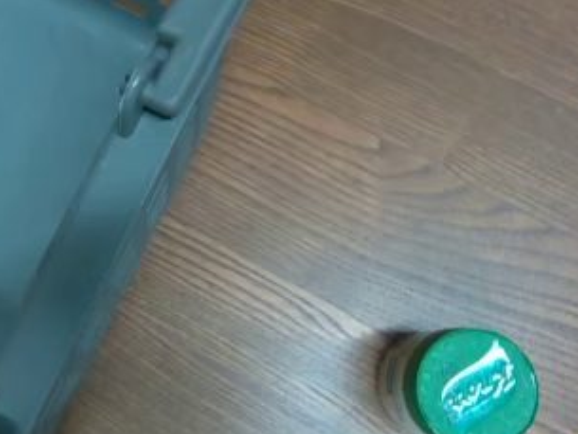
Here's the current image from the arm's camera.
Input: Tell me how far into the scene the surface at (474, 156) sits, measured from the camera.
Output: around 0.461m
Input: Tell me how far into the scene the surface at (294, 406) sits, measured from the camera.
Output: around 0.407m
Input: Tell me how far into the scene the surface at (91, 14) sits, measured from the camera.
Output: around 0.438m
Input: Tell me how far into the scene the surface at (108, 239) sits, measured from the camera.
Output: around 0.147m
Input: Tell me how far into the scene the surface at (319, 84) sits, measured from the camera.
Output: around 0.461m
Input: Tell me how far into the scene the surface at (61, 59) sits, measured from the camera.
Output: around 0.432m
